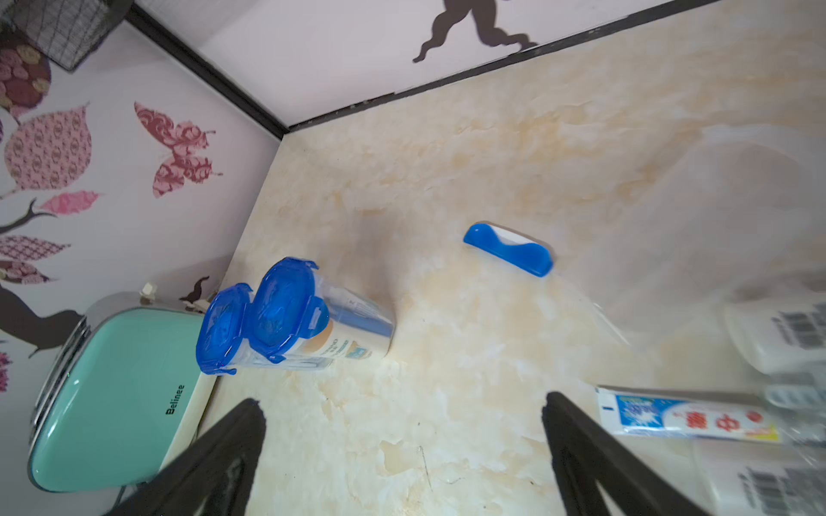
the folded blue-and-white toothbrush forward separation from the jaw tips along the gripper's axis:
21.8cm
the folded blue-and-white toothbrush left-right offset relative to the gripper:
right 11.3cm
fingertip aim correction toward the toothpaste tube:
right 19.4cm, down 9.9cm
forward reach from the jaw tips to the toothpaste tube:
6.9cm
